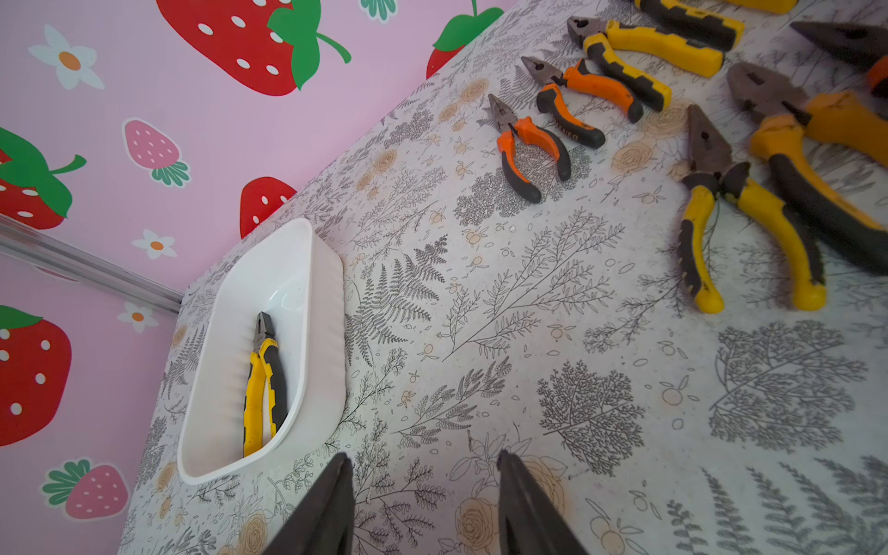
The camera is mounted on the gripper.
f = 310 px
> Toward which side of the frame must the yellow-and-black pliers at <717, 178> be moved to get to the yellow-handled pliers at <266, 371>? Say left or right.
left
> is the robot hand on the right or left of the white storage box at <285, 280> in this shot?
right
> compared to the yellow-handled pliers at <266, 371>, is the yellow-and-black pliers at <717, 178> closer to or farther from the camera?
closer
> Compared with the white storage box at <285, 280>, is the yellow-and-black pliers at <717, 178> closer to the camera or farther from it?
closer
